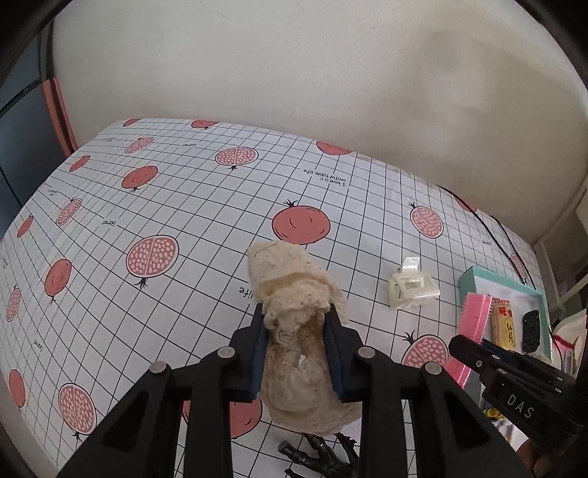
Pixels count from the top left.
Q1. Tell me the distance from the viewpoint to the spot at (391, 255). Answer in a sentence.
A1. I'd say 25.9 cm.

Q2. Measure the spot at (356, 274) to the spot at (319, 231), straight line. Tell me briefly.
A2. Roughly 6.8 cm.

Q3. Camera-to-spot at (371, 355) range? Answer in a sentence.
A3. I'd say 7.3 cm.

